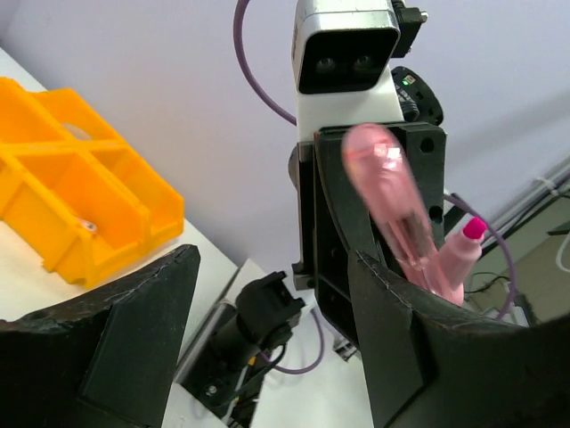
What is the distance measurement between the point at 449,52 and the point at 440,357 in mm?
695

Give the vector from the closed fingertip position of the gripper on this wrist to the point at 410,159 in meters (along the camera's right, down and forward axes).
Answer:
(0.065, -0.044, 0.016)

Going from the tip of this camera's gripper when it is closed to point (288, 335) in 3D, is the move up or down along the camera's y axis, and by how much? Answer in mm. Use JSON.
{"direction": "down", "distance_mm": 140}

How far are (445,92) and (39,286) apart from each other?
695 millimetres

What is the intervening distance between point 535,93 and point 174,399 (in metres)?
0.753

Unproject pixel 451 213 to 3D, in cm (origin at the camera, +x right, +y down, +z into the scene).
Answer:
(23.3, -0.5, 48.6)

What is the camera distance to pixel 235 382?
489mm

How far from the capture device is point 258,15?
0.659 metres

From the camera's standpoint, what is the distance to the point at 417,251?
5.16 inches

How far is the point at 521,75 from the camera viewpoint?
0.612 m

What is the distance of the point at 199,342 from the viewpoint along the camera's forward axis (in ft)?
1.639

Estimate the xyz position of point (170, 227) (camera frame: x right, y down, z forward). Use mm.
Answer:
(-193, 18, 591)

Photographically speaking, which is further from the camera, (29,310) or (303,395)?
(303,395)

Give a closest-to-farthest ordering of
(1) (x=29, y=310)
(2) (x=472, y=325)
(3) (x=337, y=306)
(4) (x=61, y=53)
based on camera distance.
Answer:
(2) (x=472, y=325) < (3) (x=337, y=306) < (1) (x=29, y=310) < (4) (x=61, y=53)

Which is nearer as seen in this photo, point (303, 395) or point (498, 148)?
point (303, 395)

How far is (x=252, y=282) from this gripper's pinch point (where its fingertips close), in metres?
0.346

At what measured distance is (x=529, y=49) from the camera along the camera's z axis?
0.600 metres

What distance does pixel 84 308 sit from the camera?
0.081 meters

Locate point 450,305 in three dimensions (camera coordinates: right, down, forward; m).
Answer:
(0.041, 0.022, 0.086)

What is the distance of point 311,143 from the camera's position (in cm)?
17.9

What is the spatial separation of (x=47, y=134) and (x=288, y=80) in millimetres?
420

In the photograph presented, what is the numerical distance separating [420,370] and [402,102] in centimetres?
21.5

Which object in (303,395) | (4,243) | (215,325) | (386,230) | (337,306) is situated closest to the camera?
(386,230)

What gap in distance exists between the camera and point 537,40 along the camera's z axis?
23.40 inches

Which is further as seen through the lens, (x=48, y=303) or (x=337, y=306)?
(x=48, y=303)

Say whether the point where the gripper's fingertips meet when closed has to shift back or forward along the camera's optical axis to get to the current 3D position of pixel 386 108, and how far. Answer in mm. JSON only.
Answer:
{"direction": "forward", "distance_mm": 34}

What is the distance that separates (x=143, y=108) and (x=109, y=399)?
2.484ft
